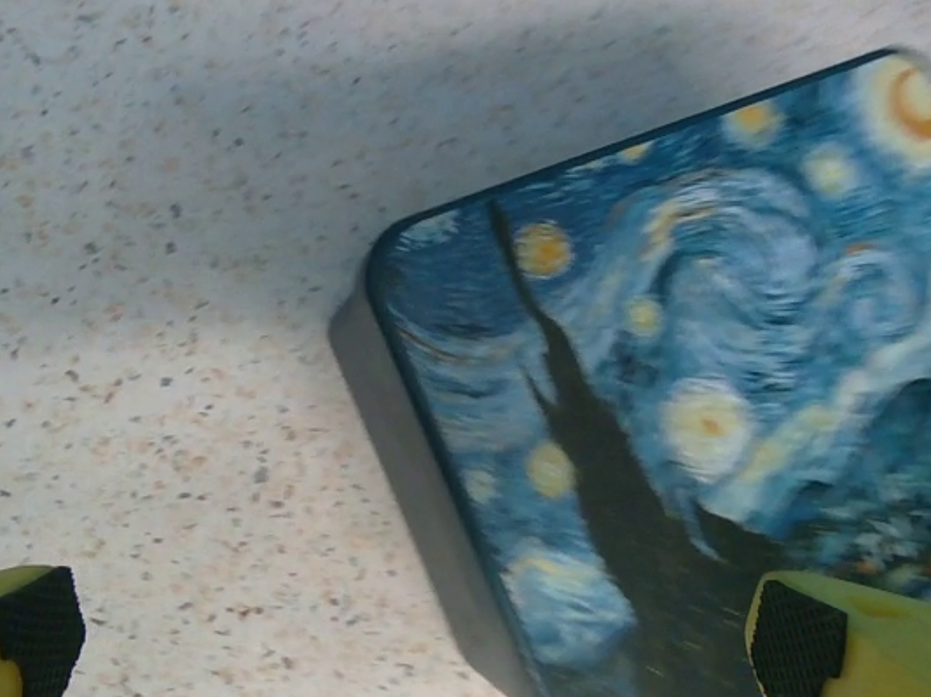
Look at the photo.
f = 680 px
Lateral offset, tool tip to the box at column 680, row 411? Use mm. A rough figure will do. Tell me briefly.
About 60 mm to the right.
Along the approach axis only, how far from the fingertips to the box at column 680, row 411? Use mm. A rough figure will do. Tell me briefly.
Approx. 63 mm.
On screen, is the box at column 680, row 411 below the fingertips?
No.
